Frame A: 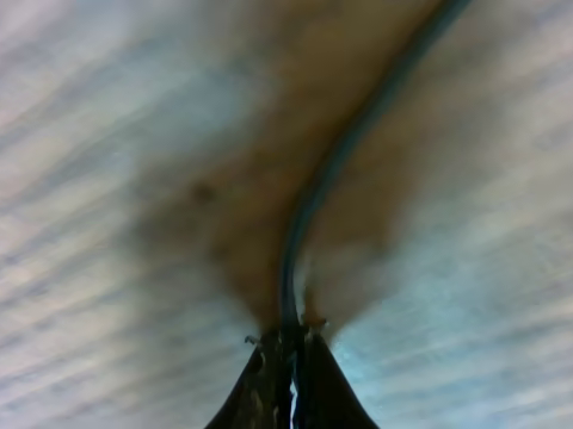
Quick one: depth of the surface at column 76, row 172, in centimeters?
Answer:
8.1
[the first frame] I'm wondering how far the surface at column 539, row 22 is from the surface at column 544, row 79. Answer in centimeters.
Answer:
1.0
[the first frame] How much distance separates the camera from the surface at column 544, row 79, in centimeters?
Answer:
6.8
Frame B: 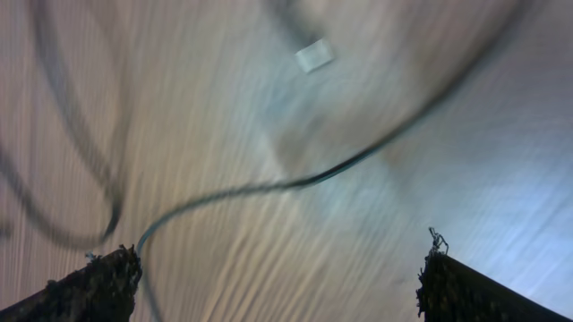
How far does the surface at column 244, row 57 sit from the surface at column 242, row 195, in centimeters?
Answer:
9.5
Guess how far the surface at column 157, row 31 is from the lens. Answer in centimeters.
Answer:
19.5
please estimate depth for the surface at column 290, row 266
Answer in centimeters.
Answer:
21.5
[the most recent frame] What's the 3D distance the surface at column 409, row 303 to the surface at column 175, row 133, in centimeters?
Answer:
20.3
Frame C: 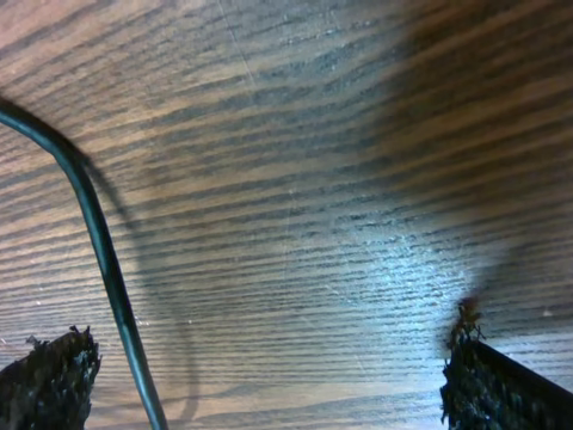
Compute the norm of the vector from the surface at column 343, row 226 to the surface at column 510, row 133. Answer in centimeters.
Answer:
3.8
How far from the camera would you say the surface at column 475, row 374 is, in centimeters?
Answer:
8.4
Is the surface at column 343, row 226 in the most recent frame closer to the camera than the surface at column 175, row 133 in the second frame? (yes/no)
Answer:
Yes.
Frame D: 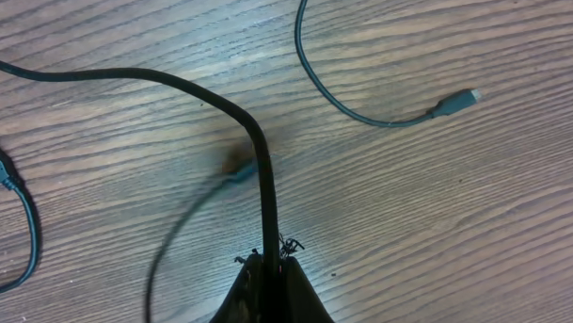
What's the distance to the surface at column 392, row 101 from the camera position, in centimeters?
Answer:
22.2
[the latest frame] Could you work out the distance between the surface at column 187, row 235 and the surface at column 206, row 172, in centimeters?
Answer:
4.8
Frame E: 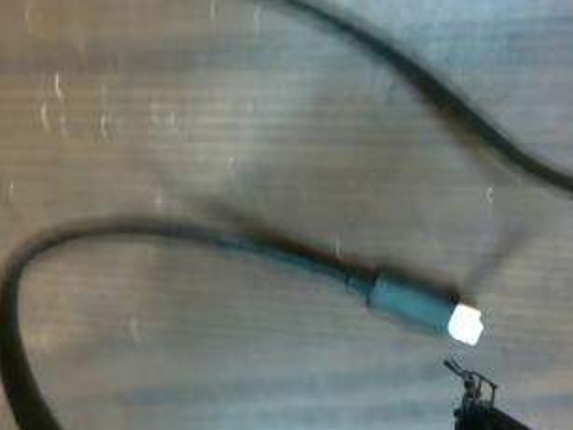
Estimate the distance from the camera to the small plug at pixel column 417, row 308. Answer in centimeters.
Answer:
17.8
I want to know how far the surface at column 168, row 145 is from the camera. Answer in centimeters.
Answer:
18.0
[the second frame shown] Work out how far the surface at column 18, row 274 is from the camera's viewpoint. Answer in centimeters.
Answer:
31.9
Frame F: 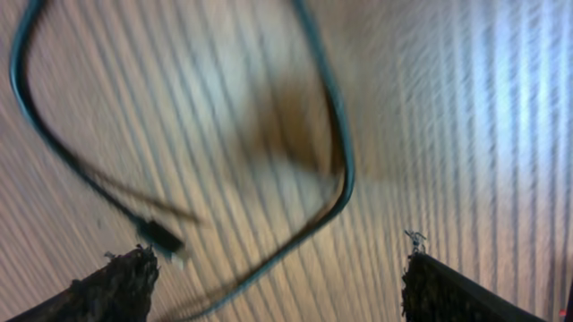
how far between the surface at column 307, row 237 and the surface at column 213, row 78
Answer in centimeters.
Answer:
9.1
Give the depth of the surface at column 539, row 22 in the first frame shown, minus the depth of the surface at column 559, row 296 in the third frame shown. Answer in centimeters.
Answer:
-2.1
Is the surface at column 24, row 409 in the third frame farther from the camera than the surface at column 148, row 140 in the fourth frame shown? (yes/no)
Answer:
No.
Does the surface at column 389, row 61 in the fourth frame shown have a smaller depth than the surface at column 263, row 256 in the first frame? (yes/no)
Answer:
No.
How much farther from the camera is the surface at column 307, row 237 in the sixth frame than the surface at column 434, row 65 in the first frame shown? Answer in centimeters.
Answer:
8.4
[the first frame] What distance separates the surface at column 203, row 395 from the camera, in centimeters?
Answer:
10.5
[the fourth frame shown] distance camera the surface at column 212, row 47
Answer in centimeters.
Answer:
19.7
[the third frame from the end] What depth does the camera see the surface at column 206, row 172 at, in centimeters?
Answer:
21.2
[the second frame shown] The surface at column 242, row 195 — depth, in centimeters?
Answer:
21.1
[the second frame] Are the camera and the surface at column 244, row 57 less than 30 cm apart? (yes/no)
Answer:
Yes.
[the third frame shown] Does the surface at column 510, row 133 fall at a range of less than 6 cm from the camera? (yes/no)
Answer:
No.
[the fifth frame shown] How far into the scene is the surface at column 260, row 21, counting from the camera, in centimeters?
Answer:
17.2
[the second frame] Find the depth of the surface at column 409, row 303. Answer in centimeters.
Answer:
19.7
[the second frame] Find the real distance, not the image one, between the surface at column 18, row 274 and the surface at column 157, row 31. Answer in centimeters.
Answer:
32.3
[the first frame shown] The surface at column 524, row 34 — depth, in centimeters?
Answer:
6.6
